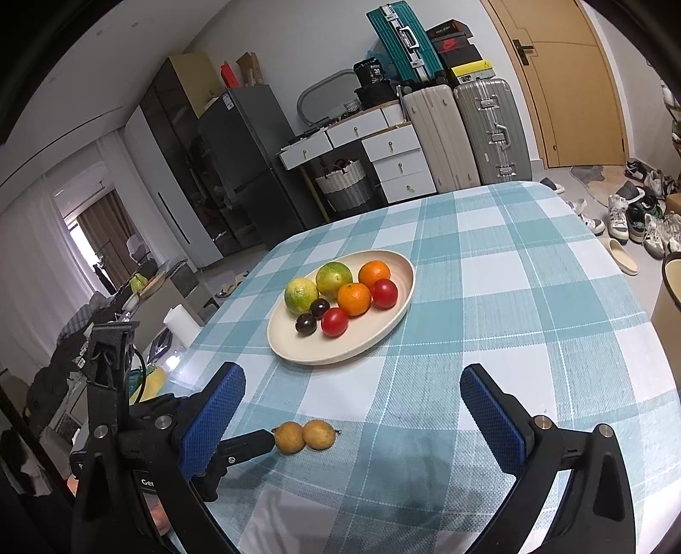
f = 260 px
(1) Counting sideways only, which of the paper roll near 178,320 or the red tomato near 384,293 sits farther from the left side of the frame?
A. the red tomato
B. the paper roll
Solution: A
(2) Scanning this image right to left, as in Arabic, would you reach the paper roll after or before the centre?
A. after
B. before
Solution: A
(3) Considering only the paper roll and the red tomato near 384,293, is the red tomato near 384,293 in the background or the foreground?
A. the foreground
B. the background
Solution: A
